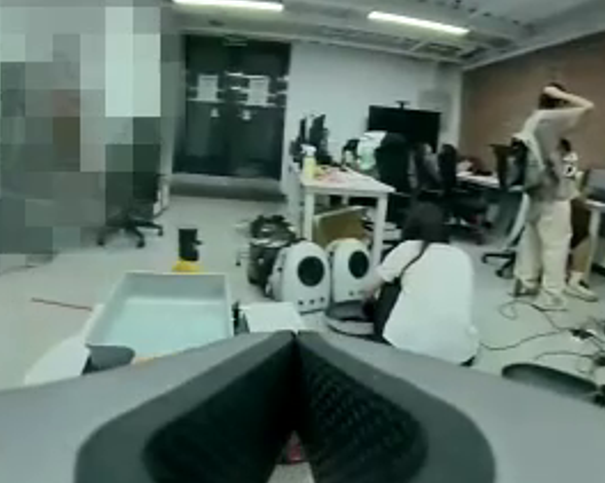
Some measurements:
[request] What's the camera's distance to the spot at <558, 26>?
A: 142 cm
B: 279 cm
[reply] B
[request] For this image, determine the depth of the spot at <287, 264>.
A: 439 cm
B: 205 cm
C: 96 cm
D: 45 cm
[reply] B
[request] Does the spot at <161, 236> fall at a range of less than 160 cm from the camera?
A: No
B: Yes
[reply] A
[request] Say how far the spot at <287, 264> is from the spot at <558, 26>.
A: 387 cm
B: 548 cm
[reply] A
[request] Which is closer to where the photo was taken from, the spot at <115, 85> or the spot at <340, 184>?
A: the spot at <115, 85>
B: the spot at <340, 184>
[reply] B
